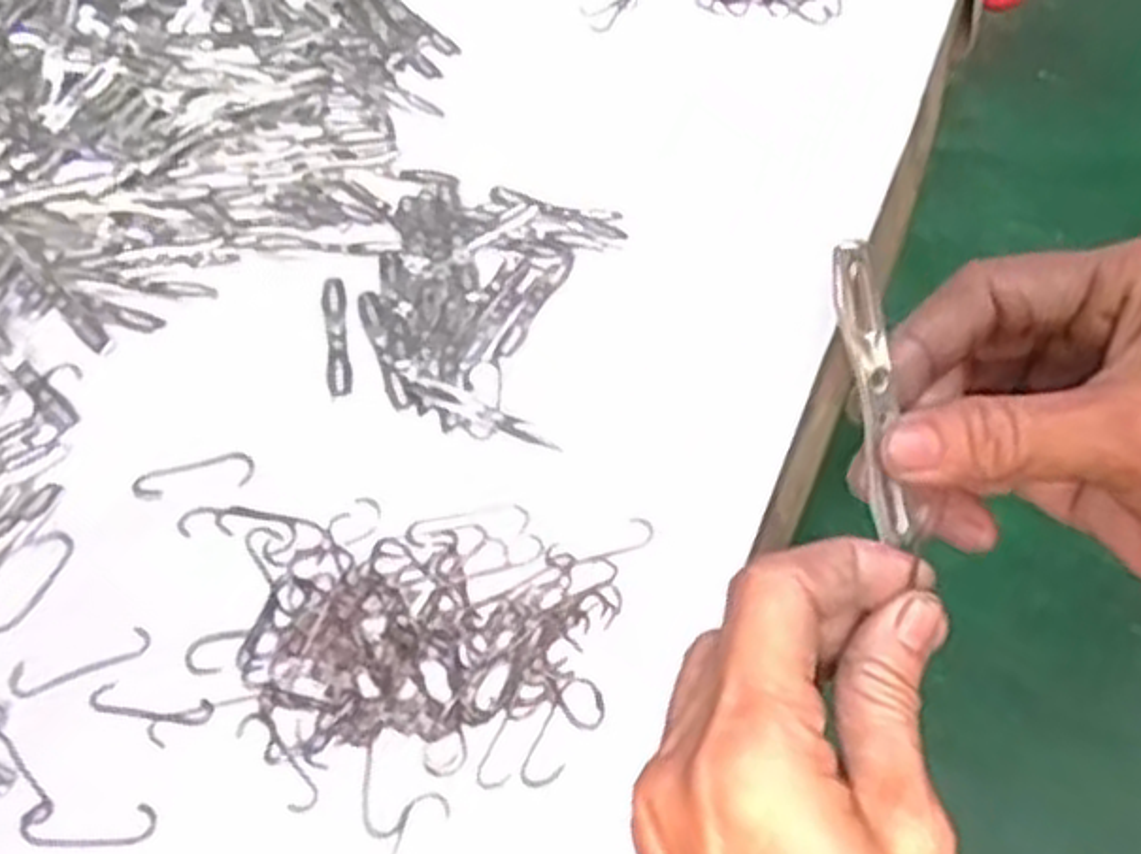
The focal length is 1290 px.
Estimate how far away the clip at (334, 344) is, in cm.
55.6
